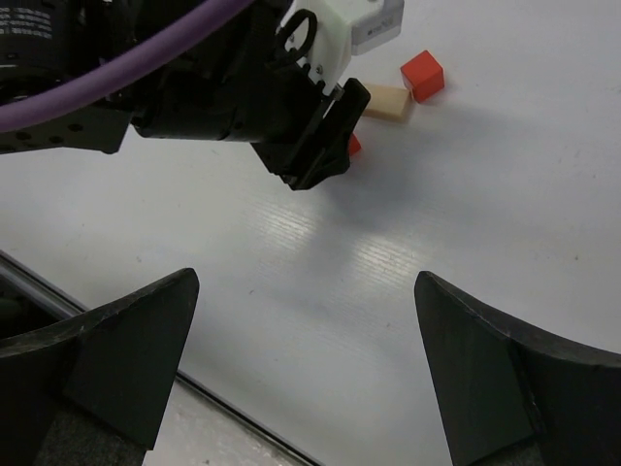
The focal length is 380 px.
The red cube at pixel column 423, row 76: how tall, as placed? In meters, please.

0.033 meters

